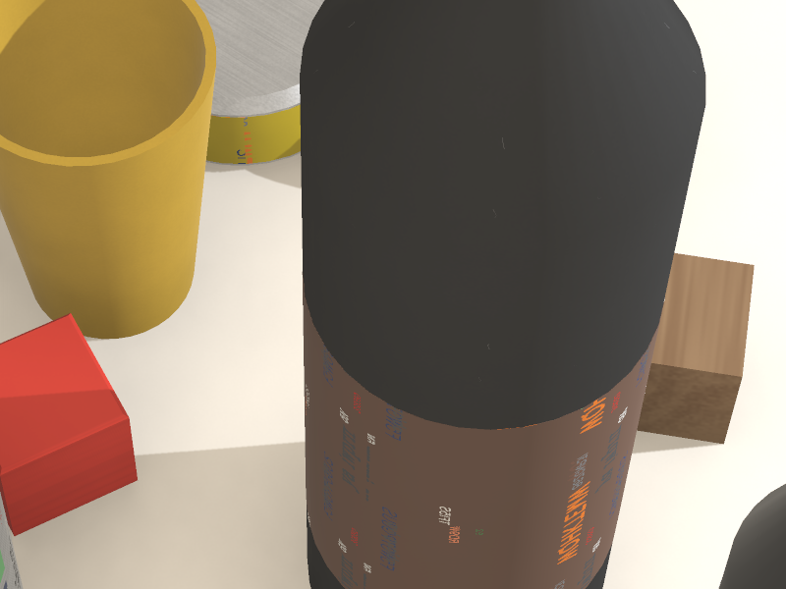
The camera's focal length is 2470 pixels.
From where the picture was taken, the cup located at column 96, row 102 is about 754 mm away.
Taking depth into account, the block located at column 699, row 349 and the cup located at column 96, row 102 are 198 mm apart.
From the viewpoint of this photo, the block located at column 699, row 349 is 723 mm away.
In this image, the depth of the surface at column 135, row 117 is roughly 758 mm.
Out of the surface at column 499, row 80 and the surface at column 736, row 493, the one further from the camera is the surface at column 736, row 493.
